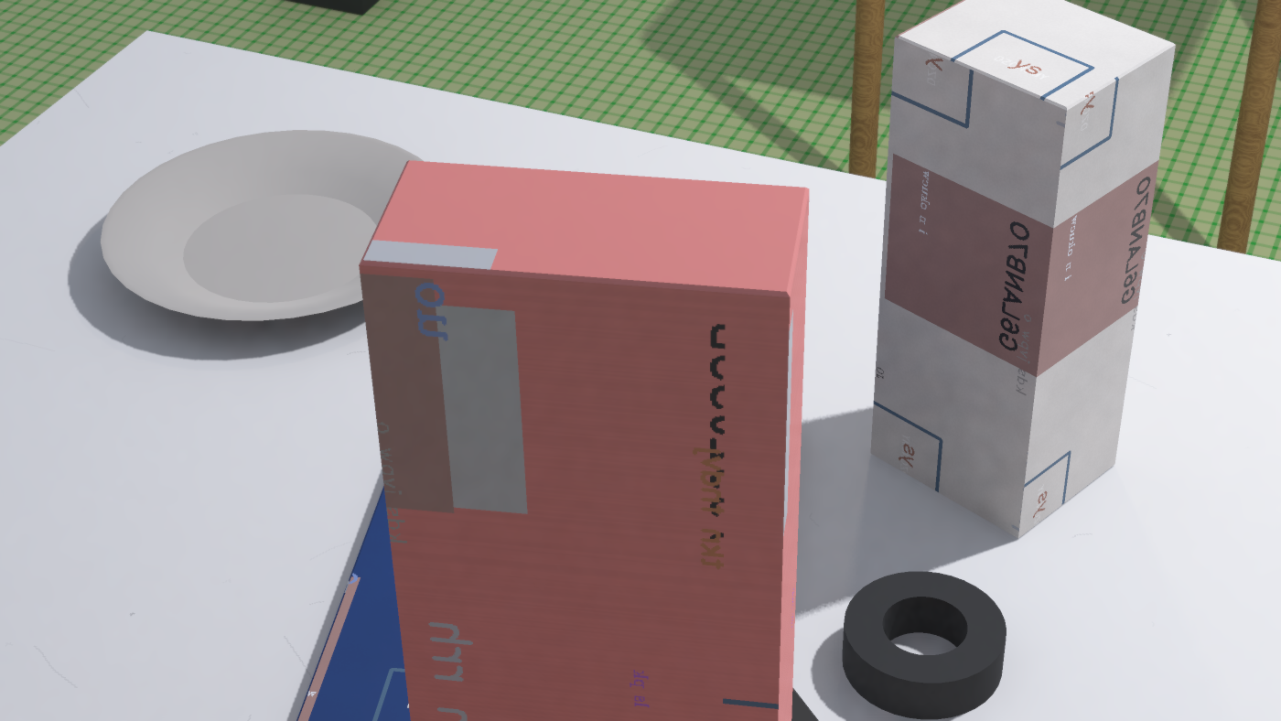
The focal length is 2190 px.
Operator: how far away is the plate at 254,224 from the camera in this shot
A rough figure will do.
Robot: About 1.08m.
Operator: Need depth of pixel 871,289 from the camera. A rough figure will do.
Robot: About 1.04m.
Operator: How far is pixel 394,456 to the box at 1014,249? A rough figure will do.
Robot: About 0.40m.
Operator: Can you tell if the box at 1014,249 is more than 2m away from the camera?
Robot: No.
Operator: Checking: how far is pixel 371,396 from my camera right now? A rough figure will do.
Robot: About 0.98m.
Operator: Give me the depth of pixel 1079,300. A rough figure will do.
Robot: About 0.84m.
